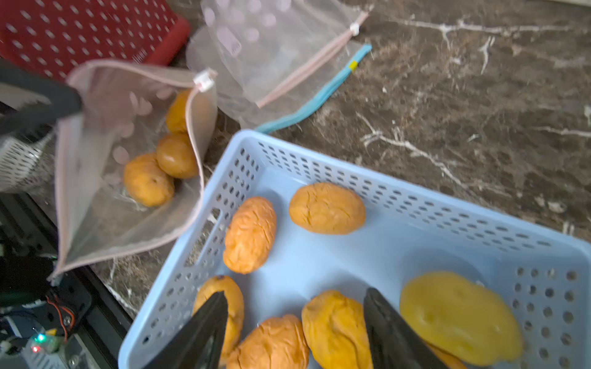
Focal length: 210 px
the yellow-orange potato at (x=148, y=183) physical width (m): 0.055
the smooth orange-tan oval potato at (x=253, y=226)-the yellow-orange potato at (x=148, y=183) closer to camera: smooth orange-tan oval potato
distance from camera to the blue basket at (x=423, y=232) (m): 0.251
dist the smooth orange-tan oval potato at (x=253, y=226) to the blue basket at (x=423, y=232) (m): 0.205
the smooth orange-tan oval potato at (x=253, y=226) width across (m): 0.056
